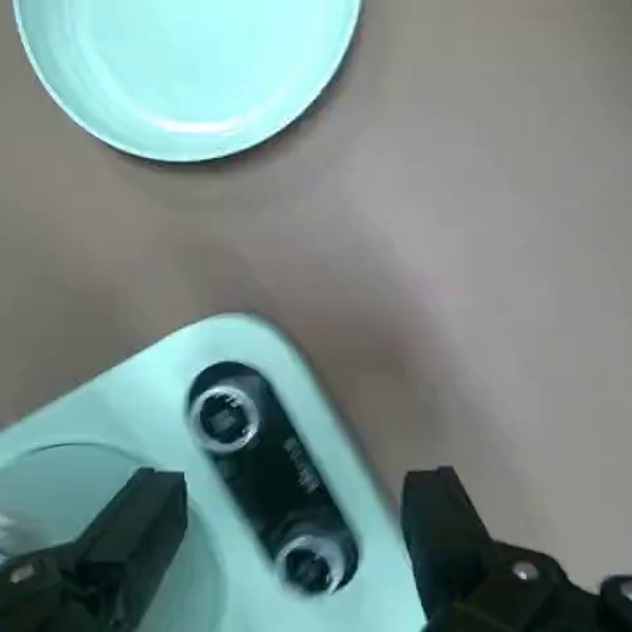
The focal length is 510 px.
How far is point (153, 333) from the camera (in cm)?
32.4
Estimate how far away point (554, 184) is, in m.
0.294
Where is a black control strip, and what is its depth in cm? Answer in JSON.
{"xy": [265, 494], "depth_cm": 26.6}
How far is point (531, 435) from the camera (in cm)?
30.7
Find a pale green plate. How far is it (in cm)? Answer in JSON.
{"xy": [190, 65], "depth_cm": 30.4}
